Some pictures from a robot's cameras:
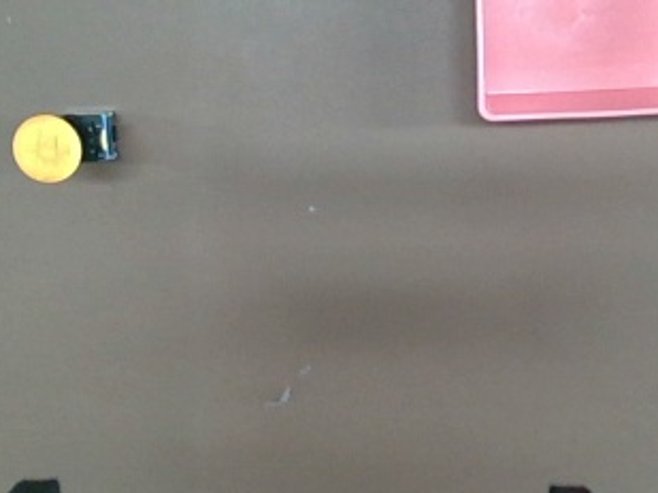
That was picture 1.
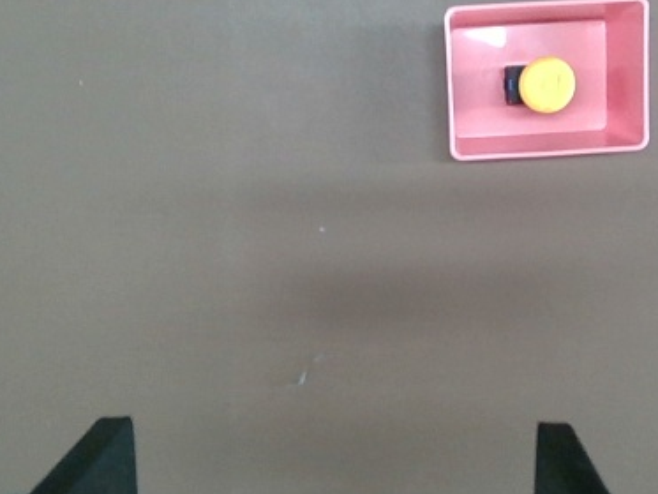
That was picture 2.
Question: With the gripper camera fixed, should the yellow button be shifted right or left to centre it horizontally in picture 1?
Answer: right

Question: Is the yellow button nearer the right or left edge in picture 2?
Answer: right

